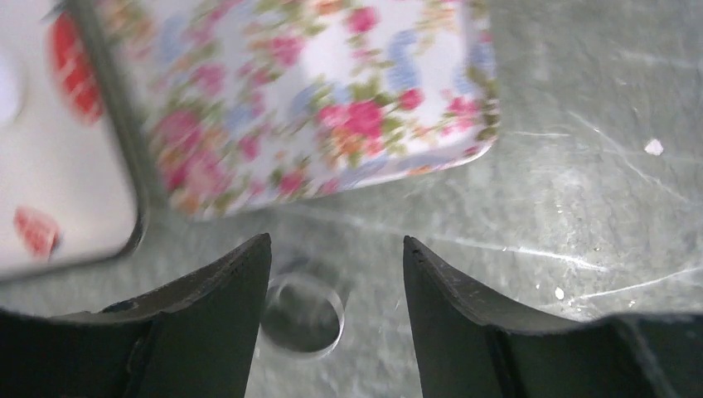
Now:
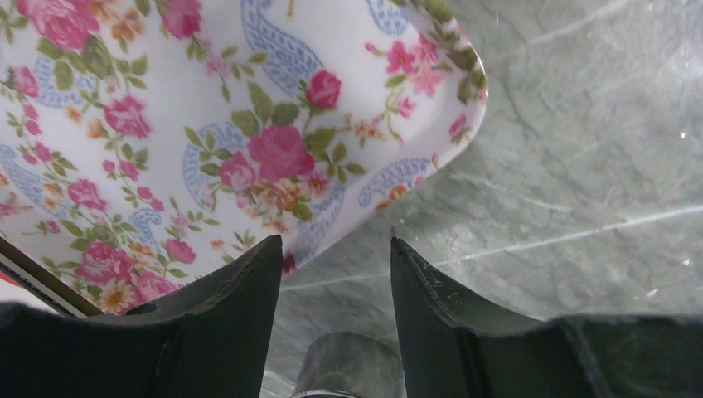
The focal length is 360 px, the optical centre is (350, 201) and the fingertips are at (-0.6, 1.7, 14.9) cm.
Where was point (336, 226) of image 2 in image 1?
[371, 177]
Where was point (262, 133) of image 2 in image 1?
[362, 104]
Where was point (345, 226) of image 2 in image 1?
[380, 178]
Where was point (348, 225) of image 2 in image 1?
[383, 179]
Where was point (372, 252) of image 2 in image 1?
[375, 209]
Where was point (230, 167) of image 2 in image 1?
[329, 112]
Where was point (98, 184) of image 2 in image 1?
[227, 74]
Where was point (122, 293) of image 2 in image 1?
[176, 157]
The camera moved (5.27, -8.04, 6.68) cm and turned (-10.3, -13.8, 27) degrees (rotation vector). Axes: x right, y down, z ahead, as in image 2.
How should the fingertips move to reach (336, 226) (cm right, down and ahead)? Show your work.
In image 1: (371, 177)
Lens distortion: small
With the camera's turn undone = (371, 177) rotated by (10.3, 13.8, -27) degrees = (430, 82)
Disparity in y = 82 - 226 = -144 px
Pixels from centre = 82 - 201 = -119 px
Depth = (focal length * move down - pixels from centre * move ahead) / disparity = (360 * (-8.04) - (-119) * 6.68) / (-144) = (-2894.4 - (-794.92)) / (-144) = -2099.48 / (-144) = 14.6 cm
Right of the camera = (x - centre x) * depth / focal length = (336 - 350) * 14.6 / 360 = -0.6 cm
Down from the camera = (y - centre y) * depth / focal length = (226 - 201) * 14.6 / 360 = 1.0 cm
Offset = (right, down, depth) - fingertips = (-0.6, 1.0, 14.6) - (-0.6, 1.7, 14.9) = (0.0, -0.7, -0.3) cm
If I closed now, would that point be between the fingertips? yes
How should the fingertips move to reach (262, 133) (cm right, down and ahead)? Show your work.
In image 1: (362, 104)
Lens distortion: small
With the camera's turn undone = (362, 104) rotated by (10.3, 13.8, -27) degrees = (385, 14)
Disparity in x = 385 - 262 = 123 px
Pixels from centre = 385 - 350 = 35 px
Depth = (focal length * move right - pixels from centre * move ahead) / disparity = (360 * 5.27 - 35 * 6.68) / 123 = (1897.2 - 233.8) / 123 = 1663.4 / 123 = 13.5 cm
Right of the camera = (x - centre x) * depth / focal length = (262 - 350) * 13.5 / 360 = -3.3 cm
Down from the camera = (y - centre y) * depth / focal length = (133 - 201) * 13.5 / 360 = -2.5 cm
Offset = (right, down, depth) - fingertips = (-3.3, -2.5, 13.5) - (-0.6, 1.7, 14.9) = (-2.7, -4.2, -1.4) cm
If I closed now, would that point be between the fingertips? no
